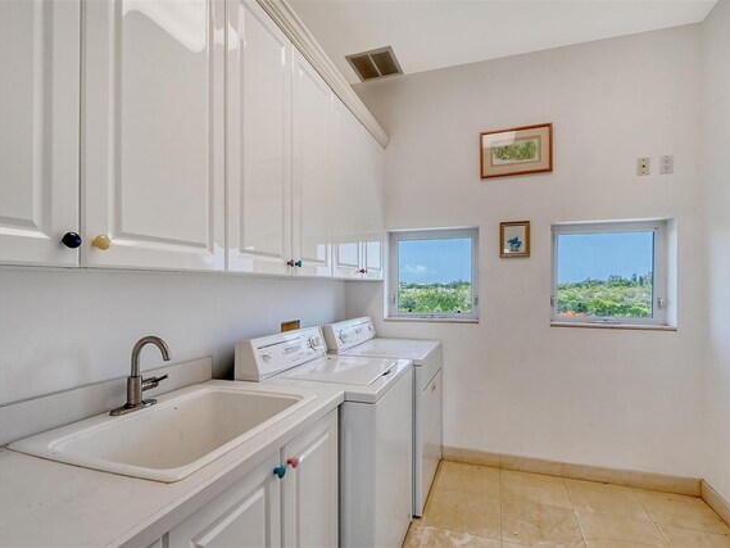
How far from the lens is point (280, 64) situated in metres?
1.46

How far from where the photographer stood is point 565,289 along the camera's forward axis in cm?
245

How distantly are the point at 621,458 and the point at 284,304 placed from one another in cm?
224

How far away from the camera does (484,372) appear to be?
2.48m

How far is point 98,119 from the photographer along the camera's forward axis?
804 millimetres

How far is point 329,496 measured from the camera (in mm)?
1267

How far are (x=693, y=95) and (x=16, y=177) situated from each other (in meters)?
3.06

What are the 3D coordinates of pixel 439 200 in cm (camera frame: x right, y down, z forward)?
(53, -52, 262)

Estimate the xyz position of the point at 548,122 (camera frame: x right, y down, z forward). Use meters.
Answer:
(1.19, -0.98, 2.39)

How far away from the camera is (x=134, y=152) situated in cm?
88

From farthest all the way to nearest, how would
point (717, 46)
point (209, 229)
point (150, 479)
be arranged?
1. point (717, 46)
2. point (209, 229)
3. point (150, 479)

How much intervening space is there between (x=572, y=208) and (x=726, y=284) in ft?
2.76

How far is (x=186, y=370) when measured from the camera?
1.45 metres

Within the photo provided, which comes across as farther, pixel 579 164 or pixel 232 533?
pixel 579 164

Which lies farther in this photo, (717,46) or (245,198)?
(717,46)

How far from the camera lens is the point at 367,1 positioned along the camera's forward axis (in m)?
1.93

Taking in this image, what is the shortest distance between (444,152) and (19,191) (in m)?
2.38

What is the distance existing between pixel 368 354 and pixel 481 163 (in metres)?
1.49

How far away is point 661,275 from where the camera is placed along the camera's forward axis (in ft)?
7.53

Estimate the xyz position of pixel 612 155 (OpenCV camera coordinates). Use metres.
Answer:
(1.52, -0.72, 2.26)

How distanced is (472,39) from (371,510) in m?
2.55

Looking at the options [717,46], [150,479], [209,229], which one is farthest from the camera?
[717,46]
